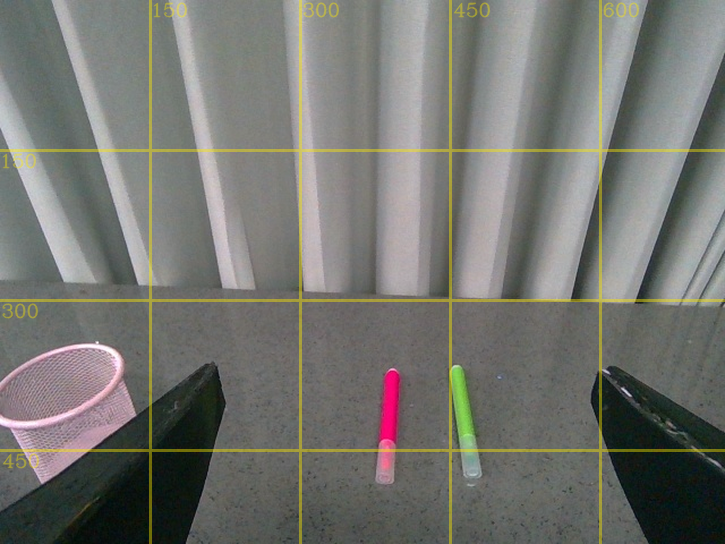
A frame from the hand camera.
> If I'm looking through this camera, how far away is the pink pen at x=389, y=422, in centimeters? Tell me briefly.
Depth: 42.7 cm.
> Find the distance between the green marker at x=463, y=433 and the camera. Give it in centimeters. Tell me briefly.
41.8 cm from the camera.
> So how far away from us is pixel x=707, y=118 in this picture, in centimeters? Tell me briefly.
51.3 cm, roughly.
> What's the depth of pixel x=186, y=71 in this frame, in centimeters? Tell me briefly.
Maybe 49.4 cm.
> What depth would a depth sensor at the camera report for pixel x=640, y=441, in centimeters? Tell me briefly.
Around 8.3 cm.
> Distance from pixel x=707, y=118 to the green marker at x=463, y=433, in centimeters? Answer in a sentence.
The distance is about 45.6 cm.
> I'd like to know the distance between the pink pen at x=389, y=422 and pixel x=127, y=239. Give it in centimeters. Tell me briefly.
About 45.6 cm, straight-line.
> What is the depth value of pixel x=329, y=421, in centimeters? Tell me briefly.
Estimated at 44.4 cm.
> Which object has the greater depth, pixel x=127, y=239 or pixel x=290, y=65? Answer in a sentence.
Pixel x=127, y=239 is further.
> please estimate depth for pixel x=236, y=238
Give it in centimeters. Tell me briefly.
Looks like 62.8 cm.
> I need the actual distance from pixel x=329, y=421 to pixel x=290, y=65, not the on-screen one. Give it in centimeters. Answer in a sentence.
My estimate is 38.2 cm.
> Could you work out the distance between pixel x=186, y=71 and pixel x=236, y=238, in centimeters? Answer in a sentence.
It comes to 21.9 cm.
